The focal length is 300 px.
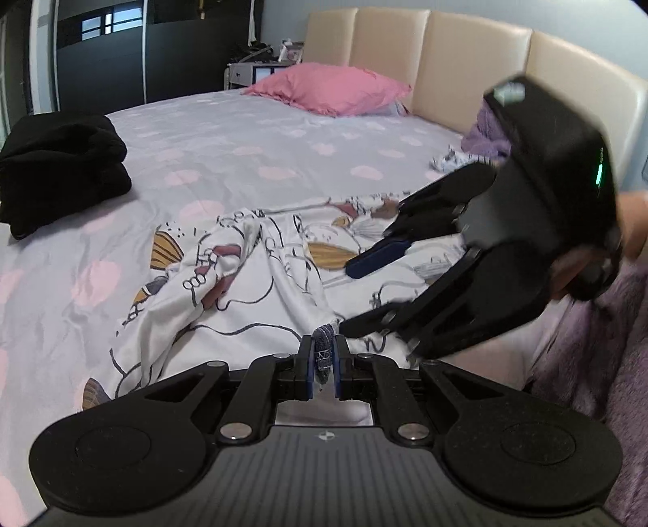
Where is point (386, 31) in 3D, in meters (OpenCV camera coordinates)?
(0.289, -1.148, 1.098)

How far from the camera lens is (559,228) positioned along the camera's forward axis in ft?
0.377

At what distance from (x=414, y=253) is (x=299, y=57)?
6.257 ft

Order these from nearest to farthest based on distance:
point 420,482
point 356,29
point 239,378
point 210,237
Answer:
point 420,482
point 239,378
point 210,237
point 356,29

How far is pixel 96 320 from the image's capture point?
242 mm

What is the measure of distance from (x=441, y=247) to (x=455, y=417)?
1.191 ft

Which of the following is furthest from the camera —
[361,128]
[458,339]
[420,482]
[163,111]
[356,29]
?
[356,29]

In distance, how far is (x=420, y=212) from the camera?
0.712ft

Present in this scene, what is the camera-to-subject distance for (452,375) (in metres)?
0.086

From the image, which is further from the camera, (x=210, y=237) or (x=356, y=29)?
(x=356, y=29)

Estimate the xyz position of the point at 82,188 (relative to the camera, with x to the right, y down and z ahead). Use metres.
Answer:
(-0.384, -0.129, 0.348)

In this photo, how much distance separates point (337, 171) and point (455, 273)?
1.511ft

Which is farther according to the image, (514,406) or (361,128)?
(361,128)

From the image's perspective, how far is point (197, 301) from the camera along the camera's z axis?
0.238m

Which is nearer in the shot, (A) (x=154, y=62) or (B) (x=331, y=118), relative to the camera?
(B) (x=331, y=118)

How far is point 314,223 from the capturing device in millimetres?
400

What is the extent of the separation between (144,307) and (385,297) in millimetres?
232

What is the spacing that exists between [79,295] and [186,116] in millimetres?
904

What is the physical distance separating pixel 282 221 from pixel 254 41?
8.327ft

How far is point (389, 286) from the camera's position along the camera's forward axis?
32.7 centimetres

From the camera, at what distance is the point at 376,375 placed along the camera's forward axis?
0.299 feet

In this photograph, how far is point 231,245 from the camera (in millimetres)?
299

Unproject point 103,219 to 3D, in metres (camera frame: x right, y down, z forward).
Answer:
(-0.349, -0.080, 0.373)
